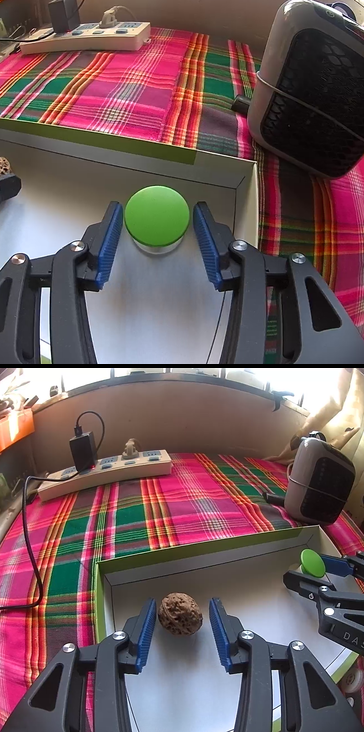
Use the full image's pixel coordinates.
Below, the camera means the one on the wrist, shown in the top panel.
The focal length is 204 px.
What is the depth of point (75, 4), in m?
0.27
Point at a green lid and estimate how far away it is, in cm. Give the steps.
Pixel: (157, 216)
Opposite edges: (130, 235), (186, 202)
Size in the image = √((186 − 130)² + (235 − 202)²) = 65 px
True size ≈ 3.3 cm
Distance from the camera = focal length × true size / size in the image = 204 × 3.3 / 65 = 10.4 cm
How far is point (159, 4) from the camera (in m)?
0.35
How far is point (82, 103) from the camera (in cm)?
19.8
